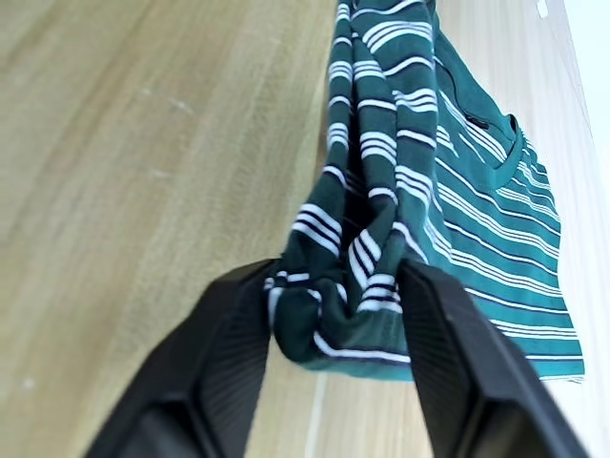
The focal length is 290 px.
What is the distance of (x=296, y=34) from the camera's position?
16.4 centimetres

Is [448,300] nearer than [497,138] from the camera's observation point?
Yes

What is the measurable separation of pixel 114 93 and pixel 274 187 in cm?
7.0

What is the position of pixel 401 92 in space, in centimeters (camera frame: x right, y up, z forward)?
(4.7, 7.9, 15.0)

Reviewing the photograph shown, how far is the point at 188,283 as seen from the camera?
0.111 metres

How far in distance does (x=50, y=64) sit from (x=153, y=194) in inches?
2.21

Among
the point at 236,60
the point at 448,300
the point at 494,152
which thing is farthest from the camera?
the point at 494,152

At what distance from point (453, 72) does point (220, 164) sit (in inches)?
9.04

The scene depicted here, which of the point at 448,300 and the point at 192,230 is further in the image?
the point at 192,230

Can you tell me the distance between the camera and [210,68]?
5.19 inches

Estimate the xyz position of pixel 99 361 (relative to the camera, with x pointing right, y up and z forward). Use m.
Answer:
(-0.069, -0.038, 0.095)

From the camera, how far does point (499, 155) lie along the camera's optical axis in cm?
26.1

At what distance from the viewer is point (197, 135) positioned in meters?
0.124

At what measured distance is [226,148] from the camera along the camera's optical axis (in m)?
0.129

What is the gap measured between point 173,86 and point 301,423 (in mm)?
151

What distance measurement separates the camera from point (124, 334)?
99mm

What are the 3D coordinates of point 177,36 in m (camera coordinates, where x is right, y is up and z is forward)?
(-0.058, 0.090, 0.125)

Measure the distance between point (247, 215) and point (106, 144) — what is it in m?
0.057

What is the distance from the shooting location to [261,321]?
80 millimetres

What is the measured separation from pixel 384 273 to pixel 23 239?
0.371 ft

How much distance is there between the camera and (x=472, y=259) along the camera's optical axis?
0.650 ft

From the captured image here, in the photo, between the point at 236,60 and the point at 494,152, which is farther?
the point at 494,152

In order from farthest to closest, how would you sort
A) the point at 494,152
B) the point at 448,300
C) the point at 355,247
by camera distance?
the point at 494,152 > the point at 355,247 > the point at 448,300
